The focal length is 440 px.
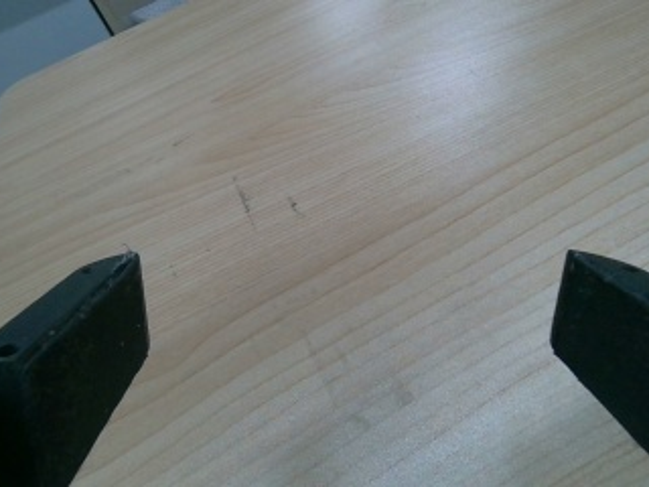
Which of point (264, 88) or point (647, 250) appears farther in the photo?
point (264, 88)

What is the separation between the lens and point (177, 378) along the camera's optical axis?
0.540ft

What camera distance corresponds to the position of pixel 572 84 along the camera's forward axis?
0.710 feet

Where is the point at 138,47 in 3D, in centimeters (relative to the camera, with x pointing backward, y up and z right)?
(-35.5, 16.3, -15.5)

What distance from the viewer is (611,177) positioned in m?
0.179

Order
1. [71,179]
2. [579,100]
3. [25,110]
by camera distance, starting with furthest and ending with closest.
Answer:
[25,110] → [71,179] → [579,100]

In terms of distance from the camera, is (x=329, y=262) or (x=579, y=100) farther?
(x=579, y=100)

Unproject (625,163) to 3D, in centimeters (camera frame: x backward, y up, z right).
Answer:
(-18.2, 3.2, 12.0)

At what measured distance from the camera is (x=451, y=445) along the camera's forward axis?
13.3cm

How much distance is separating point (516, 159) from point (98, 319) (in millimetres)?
179

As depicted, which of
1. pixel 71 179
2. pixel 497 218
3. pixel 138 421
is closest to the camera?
pixel 138 421

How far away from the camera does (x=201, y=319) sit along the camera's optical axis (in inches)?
7.03

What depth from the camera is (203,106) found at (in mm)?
276

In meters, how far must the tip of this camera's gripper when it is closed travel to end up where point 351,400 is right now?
0.057

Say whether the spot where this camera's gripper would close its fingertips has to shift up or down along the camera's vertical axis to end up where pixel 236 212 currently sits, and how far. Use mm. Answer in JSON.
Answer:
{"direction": "up", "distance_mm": 22}

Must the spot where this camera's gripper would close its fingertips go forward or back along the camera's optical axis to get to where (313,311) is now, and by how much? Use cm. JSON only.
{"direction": "forward", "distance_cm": 5.7}

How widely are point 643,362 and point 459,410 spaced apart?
82 millimetres

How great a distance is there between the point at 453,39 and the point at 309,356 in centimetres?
20.6

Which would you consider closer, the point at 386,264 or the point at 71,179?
the point at 386,264

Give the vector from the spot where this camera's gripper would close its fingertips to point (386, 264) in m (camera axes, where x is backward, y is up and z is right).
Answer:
(-0.063, -0.002, 0.020)

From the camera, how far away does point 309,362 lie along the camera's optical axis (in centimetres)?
15.8

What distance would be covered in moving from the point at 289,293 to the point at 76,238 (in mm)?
129

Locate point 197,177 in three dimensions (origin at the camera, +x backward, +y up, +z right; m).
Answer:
(-0.234, 0.036, -0.069)

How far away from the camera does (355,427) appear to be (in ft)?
0.464

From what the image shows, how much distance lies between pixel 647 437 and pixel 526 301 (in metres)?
0.093

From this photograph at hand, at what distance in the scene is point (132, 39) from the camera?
36.8cm

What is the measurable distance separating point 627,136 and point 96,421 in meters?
0.216
